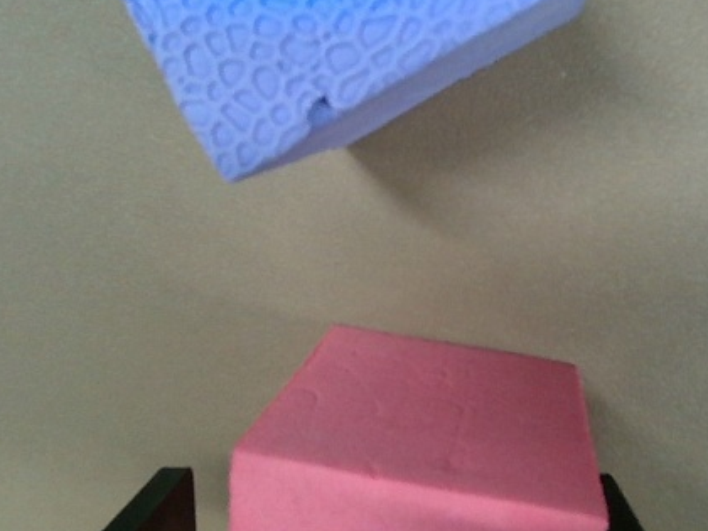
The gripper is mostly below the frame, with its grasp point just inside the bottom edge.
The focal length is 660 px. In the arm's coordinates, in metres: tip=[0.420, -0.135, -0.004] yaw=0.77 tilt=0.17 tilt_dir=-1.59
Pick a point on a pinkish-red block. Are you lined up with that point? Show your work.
Pinkish-red block: pixel (417, 511)
Where the gripper would land: (391, 494)
Error right in the image ~ 0.016 m
Error up in the image ~ 0.036 m, after correcting for the viewing angle (in raw pixels, the point is below the landing spot)
Image right, in the arm's axes = (cos(yaw), sin(yaw)) = (cos(0.77), sin(0.77)) = (0.718, 0.696)
Image up, in the arm's axes = (-sin(yaw), cos(yaw)) = (-0.696, 0.718)
Move = error right * image right + error up * image up = 0.016 * (0.718, 0.696) + 0.036 * (-0.696, 0.718) = (-0.014, 0.037) m
Target = tip + move = (0.420, -0.135) + (-0.014, 0.037) = (0.406, -0.098) m
Distance to move = sqrt((-0.014)**2 + 0.037**2) = 0.040 m
Lined up (within 0.02 m)? 0.040 >= 0.02, so no
